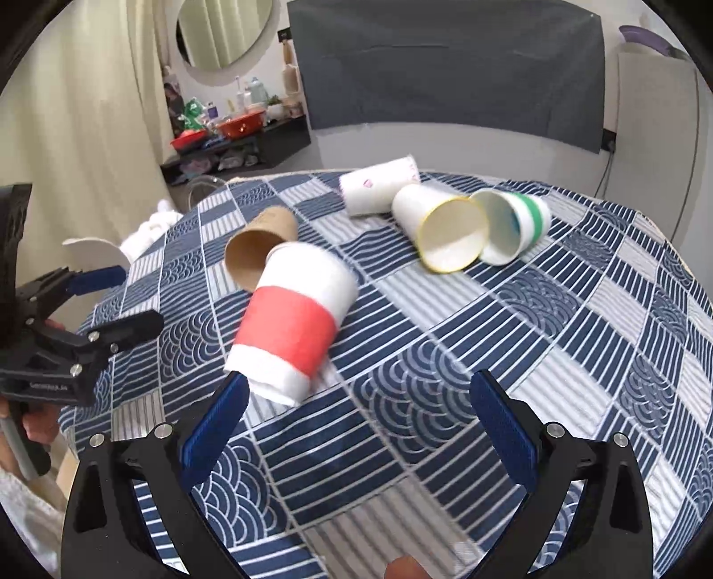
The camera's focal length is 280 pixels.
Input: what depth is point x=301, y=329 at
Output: That's 15.5 centimetres.
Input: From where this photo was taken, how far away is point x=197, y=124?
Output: About 96.3 centimetres from the camera.
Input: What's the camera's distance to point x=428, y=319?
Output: Close to 21.3 centimetres.
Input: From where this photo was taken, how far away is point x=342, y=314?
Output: Estimated at 18.1 centimetres.
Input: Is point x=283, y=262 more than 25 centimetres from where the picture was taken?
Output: Nope
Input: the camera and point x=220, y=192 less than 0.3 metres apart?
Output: Nope
